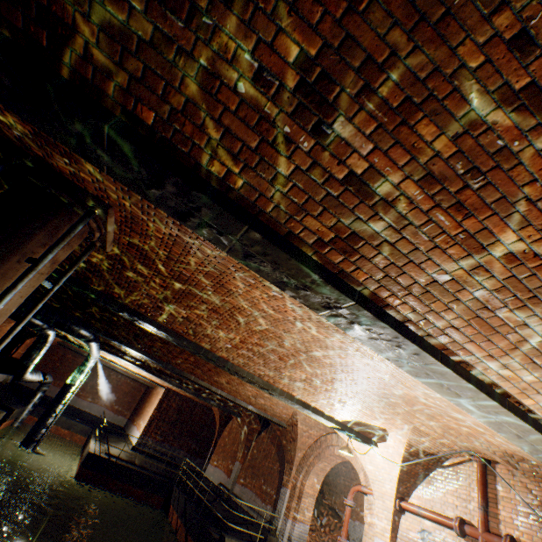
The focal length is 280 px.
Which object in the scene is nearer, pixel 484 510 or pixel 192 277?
pixel 192 277

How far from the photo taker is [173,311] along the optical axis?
600 centimetres

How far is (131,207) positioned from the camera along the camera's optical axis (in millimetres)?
3403

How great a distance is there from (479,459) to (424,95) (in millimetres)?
8822

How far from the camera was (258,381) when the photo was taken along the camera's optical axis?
717 cm

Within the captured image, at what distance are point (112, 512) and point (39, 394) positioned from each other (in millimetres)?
10225

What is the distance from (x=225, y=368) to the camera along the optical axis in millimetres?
7152

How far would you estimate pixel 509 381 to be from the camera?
126 inches

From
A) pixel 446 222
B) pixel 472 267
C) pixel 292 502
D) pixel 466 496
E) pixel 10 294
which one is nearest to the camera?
pixel 446 222

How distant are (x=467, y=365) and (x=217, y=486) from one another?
59.8ft

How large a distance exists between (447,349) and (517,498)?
6254 millimetres

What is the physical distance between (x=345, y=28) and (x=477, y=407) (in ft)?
14.1

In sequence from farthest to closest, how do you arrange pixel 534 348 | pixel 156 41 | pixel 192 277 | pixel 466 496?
1. pixel 466 496
2. pixel 192 277
3. pixel 534 348
4. pixel 156 41

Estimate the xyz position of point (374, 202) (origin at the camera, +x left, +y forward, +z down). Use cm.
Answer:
(-77, 212, -52)

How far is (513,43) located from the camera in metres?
1.35

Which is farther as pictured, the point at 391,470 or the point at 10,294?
the point at 391,470

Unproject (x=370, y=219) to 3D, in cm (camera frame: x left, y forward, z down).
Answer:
(-78, 222, -40)

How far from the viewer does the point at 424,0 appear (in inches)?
52.5

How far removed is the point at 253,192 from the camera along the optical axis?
2.29 metres

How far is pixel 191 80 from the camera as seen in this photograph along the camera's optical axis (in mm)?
1832

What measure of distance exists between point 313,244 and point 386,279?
2.48 feet

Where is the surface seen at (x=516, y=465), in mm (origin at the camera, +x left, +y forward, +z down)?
(-4780, 5507, 3794)

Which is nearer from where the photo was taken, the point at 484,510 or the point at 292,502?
the point at 484,510
